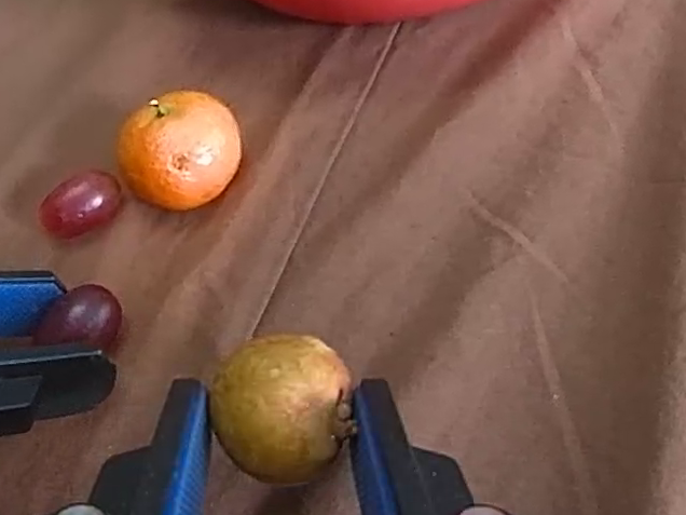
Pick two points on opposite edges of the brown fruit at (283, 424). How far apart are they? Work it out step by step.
Real span ≈ 2.8 cm
Edge pixels: (278, 334), (287, 486)
Apparent span = √((287 - 278)² + (486 - 334)²) = 152 px
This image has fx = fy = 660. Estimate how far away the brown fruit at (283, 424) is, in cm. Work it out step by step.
Depth = focal length × real span / apparent span = 660 × 2.8 / 152 = 12.2 cm
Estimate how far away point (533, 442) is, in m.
0.13
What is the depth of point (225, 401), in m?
0.12
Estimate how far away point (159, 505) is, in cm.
8.5
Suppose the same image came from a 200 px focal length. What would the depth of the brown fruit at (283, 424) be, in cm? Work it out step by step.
Depth = focal length × real span / apparent span = 200 × 2.8 / 152 = 3.7 cm
